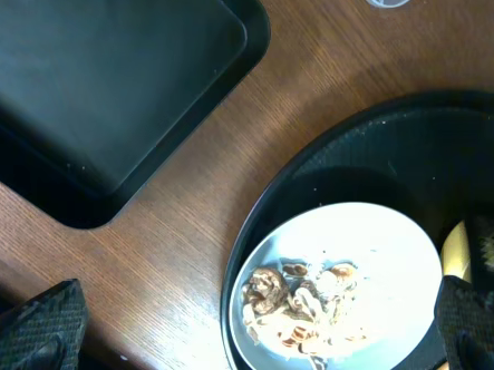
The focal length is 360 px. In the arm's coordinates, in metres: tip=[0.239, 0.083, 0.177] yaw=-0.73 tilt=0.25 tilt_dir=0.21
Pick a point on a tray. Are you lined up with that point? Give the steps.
Tray: at (443, 151)
Spot straight below the gripper: (226, 151)
Offset right in the image ≈ 0.180 m
Offset up in the image ≈ -0.003 m
Image right, in the arm's axes = (cos(yaw), sin(yaw)) = (cos(-0.73), sin(-0.73)) = (0.745, -0.667)
Image up, in the arm's axes = (-sin(yaw), cos(yaw)) = (0.667, 0.745)
Move = offset right × image right + offset up × image up = 0.180 × (0.745, -0.667) + (-0.003) × (0.667, 0.745) = (0.132, -0.122) m
Goal = tip + move = (0.239, 0.083) + (0.132, -0.122) = (0.371, -0.039) m
Length of the move = √(0.132² + (-0.122)²) = 0.180 m
Lined up (within 0.02 m)? 0.180 ≥ 0.02, so no
